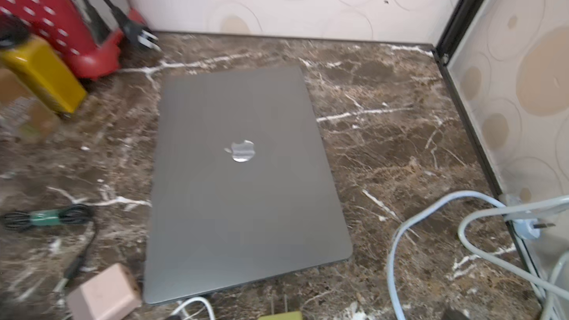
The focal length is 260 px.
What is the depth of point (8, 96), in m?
0.290
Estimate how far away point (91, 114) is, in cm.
36.6
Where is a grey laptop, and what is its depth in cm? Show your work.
Pixel: (240, 187)
Endpoints: (151, 194), (324, 152)
Size in pixels = √((324 − 151)² + (194 − 152)²) = 178 px
Physical size ≈ 21.2 cm
Distance from the camera = focal length × physical size ÷ size in pixels = 260 × 21.2 ÷ 178 = 31.0 cm
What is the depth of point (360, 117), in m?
0.406
